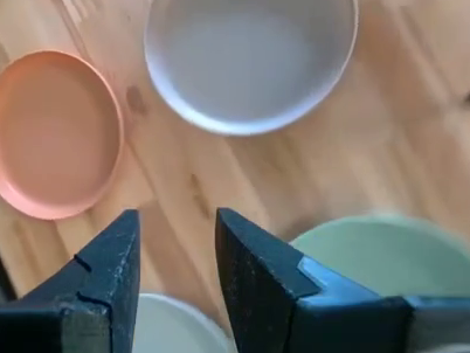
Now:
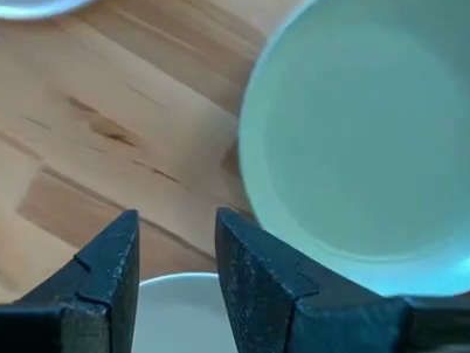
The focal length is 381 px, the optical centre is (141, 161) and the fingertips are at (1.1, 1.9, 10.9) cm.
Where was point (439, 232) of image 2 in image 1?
out of view
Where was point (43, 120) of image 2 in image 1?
[170, 177]
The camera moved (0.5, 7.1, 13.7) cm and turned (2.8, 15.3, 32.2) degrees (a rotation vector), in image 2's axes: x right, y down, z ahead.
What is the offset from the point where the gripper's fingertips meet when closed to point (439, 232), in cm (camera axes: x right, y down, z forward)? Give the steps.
Same point in image 1: out of view, so can't triangulate
Estimated depth ≈ 24.7 cm
Right of the camera ≈ 19.6 cm
Down from the camera ≈ 4.6 cm
Offset = (right, down, depth) - fingertips = (19.6, 4.6, 24.7) - (1.1, 1.9, 10.9) = (18.5, 2.7, 13.8) cm
Would the fingertips close on that exact spot? no
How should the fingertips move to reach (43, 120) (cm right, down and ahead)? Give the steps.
Same point in image 1: (170, 177)
Lens distortion: small
With the camera's turn undone = (170, 177) rotated by (-2.8, -15.3, -32.2) degrees = (82, 205)
Shift in y = 205 - 120 = 85 px
Pixels from centre = 205 - 161 = 44 px
Depth = (focal length × move down - pixels from centre × move ahead) / shift = (381 × 7.1 - 44 × 13.7) / 85 = (2705.1 - 602.8) / 85 = 2102.3 / 85 = 24.7 cm
Right of the camera = (x - centre x) × depth / focal length = (43 - 141) × 24.7 / 381 = -6.4 cm
Down from the camera = (y - centre y) × depth / focal length = (120 - 161) × 24.7 / 381 = -2.7 cm
Offset = (right, down, depth) - fingertips = (-6.4, -2.7, 24.7) - (1.1, 1.9, 10.9) = (-7.5, -4.6, 13.8) cm
Would the fingertips close on that exact spot? no
